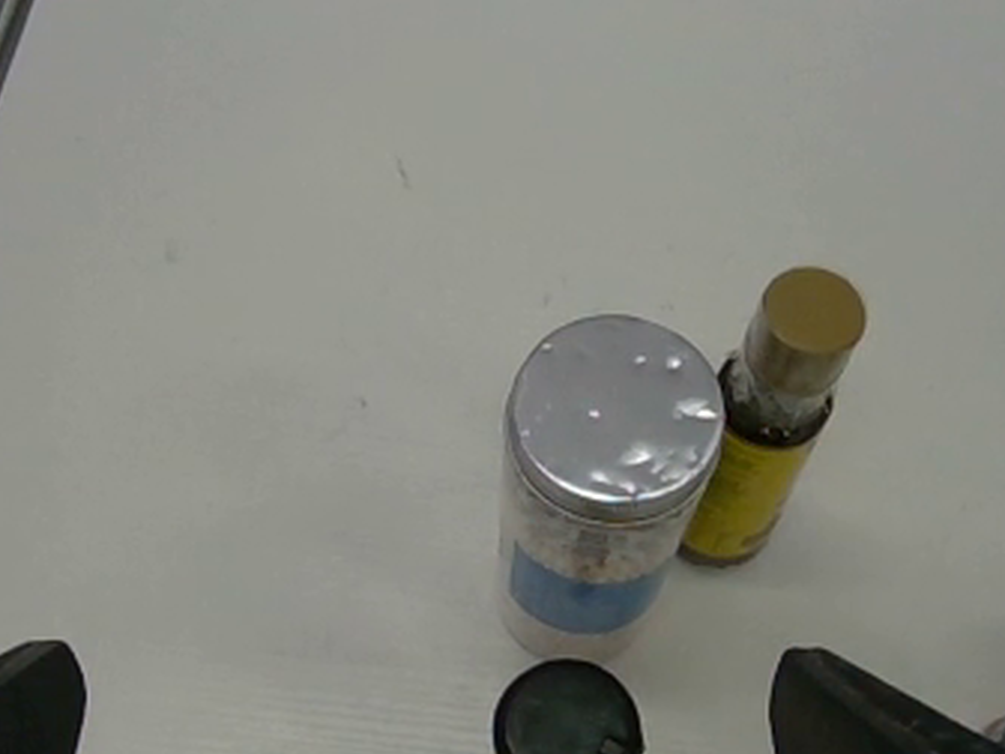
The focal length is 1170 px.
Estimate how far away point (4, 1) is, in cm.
57.7
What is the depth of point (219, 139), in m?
0.52
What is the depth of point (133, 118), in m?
0.53
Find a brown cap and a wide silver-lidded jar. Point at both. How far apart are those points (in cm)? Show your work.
Brown cap: at (812, 321), depth ≈ 31.1 cm
Wide silver-lidded jar: at (611, 426), depth ≈ 30.0 cm
Offset across the image ≈ 6.2 cm
Depth offset = 31.1 − 30.0 = 1.1 cm
Total distance = √(offset across the image² + depth offset²) = √(6.2² + 1.1²) = 6.3 cm
